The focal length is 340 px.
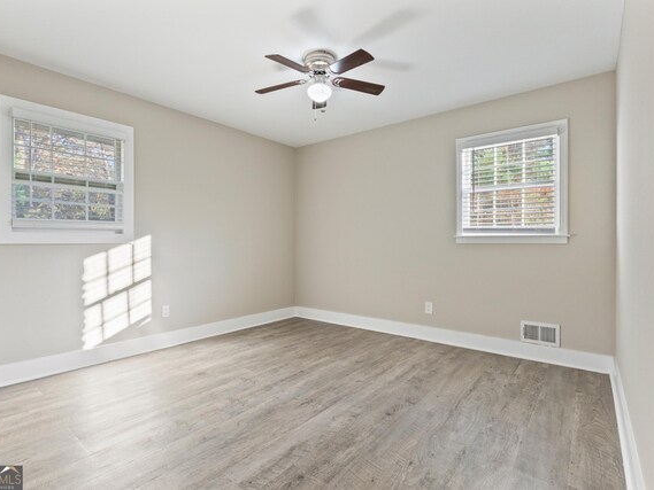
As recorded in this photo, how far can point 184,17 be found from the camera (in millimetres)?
2271

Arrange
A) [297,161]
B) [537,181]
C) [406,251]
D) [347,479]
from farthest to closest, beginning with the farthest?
1. [297,161]
2. [406,251]
3. [537,181]
4. [347,479]

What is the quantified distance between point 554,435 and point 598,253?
5.88ft

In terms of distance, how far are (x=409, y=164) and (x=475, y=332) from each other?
2.04 meters

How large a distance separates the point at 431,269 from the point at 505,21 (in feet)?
8.04

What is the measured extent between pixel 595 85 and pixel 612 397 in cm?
257

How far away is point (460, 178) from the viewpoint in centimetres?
380

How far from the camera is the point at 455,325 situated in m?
3.84

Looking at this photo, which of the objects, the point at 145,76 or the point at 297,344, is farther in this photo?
the point at 297,344

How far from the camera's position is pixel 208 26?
7.77ft

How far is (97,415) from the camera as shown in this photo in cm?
220

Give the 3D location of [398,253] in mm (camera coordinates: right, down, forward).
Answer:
(880, 100, 4297)

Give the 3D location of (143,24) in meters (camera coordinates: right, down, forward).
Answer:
(-1.26, -1.51, 2.33)

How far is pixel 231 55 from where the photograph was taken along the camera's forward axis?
8.92 ft

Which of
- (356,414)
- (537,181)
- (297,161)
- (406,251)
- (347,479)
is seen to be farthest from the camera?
(297,161)

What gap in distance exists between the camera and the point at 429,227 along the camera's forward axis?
13.3ft

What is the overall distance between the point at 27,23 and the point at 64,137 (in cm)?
93

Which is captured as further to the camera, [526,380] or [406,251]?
[406,251]

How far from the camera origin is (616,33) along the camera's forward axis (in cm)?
249

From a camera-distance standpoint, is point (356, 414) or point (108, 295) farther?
point (108, 295)

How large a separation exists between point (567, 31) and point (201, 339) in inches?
172

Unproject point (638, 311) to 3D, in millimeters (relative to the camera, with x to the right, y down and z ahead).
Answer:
(1460, 313, 1660)

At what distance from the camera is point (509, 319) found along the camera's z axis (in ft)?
11.5
